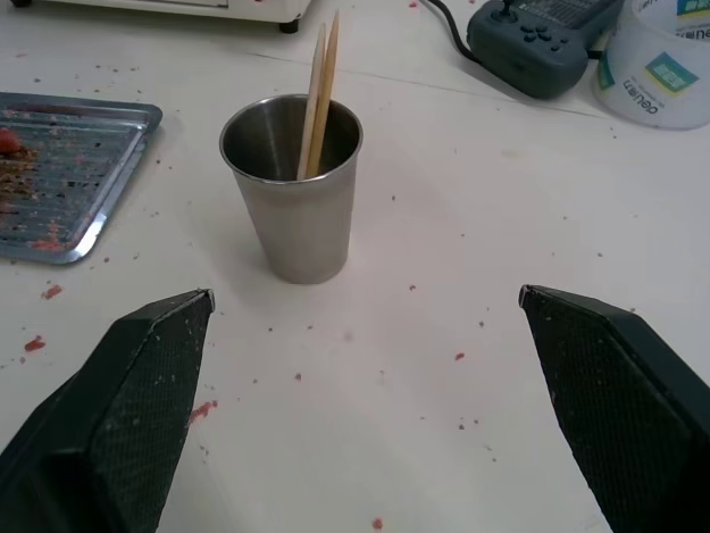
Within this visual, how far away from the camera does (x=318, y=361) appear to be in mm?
232

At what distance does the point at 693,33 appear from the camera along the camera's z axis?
34.3 cm

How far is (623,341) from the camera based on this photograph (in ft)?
0.232

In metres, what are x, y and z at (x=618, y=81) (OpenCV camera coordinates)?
(0.196, -0.138, 0.332)

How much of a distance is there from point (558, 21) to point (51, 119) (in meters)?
0.412

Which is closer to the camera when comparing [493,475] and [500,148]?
[493,475]

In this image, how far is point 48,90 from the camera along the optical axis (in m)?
0.378

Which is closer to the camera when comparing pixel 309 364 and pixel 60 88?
pixel 309 364

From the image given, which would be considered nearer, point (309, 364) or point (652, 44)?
point (309, 364)

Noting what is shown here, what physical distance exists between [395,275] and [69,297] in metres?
0.191

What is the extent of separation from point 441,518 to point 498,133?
0.862 feet

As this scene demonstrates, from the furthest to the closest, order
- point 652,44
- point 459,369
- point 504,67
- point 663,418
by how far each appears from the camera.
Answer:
point 504,67 > point 652,44 > point 459,369 > point 663,418

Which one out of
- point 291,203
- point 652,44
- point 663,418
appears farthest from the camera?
point 652,44

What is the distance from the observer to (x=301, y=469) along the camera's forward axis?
201 mm

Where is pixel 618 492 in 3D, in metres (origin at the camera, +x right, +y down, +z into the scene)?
(0.041, 0.035, 0.070)

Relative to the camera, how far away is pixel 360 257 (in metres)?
0.270

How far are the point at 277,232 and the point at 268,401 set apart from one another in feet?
0.273

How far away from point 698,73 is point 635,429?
337 mm

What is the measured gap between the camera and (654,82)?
1.028 ft

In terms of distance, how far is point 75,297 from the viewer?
0.843 ft

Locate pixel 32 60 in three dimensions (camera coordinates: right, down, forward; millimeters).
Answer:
(-300, -191, 407)

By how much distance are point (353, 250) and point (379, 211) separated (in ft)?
0.116

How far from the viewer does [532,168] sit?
1.024 ft
